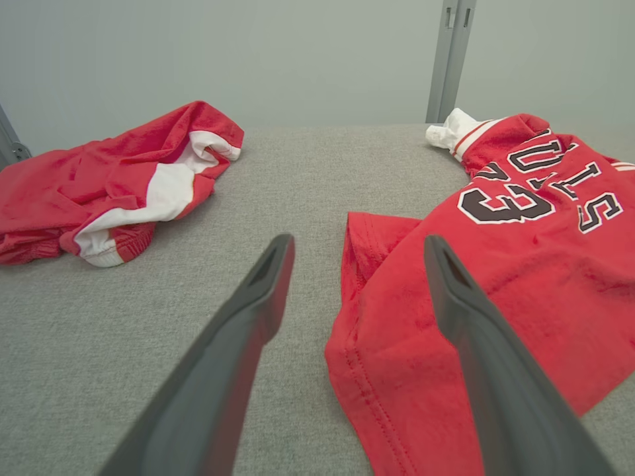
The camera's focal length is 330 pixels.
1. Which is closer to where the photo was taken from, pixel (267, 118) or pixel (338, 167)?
pixel (338, 167)
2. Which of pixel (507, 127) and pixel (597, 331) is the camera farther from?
pixel (507, 127)
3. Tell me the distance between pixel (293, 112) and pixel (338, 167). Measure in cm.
42.5 cm
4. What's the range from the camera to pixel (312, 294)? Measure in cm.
21.4 cm
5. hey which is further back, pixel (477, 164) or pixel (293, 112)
pixel (293, 112)
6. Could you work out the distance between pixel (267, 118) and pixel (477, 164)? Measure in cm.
51.9 cm
